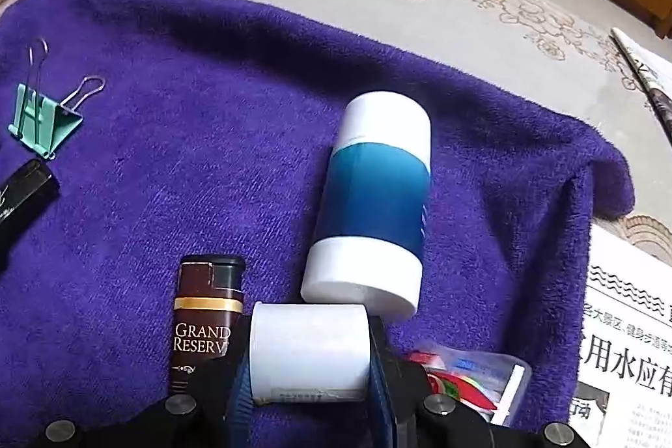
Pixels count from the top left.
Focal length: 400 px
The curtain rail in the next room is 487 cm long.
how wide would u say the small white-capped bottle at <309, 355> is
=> About 31 millimeters.
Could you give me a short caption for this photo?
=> Gripper over small items on purple cloth
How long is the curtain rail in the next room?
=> 487 cm
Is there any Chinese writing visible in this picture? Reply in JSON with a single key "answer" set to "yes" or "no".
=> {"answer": "yes"}
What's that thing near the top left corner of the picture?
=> a green binder clip
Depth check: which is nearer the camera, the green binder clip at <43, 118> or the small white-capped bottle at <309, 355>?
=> The small white-capped bottle is nearer.
